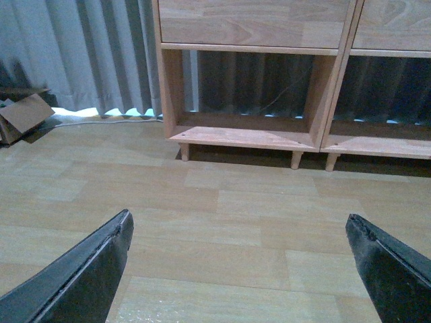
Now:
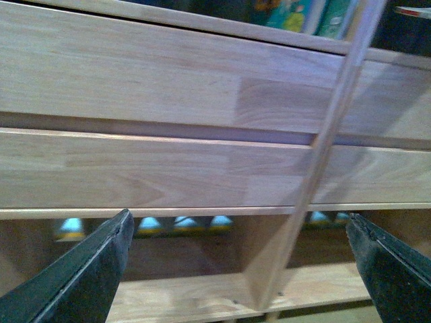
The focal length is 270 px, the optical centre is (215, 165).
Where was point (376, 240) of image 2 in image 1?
on the gripper
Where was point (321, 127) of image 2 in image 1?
out of view
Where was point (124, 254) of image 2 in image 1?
on the gripper
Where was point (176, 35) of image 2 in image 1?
out of view
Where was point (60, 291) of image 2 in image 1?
on the gripper
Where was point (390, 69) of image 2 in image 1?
out of view
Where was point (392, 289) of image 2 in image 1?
on the gripper
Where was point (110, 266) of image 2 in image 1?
on the gripper
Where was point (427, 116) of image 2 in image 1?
out of view
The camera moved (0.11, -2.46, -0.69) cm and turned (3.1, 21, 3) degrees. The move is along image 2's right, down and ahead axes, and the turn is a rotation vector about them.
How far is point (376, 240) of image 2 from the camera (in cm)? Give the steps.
Same point in image 1: it moves with the camera, so can't triangulate
Depth by eye ≈ 8.4 cm
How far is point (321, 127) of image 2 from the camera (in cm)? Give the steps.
Same point in image 1: out of view, so can't triangulate
Depth by eye ≈ 46.1 cm
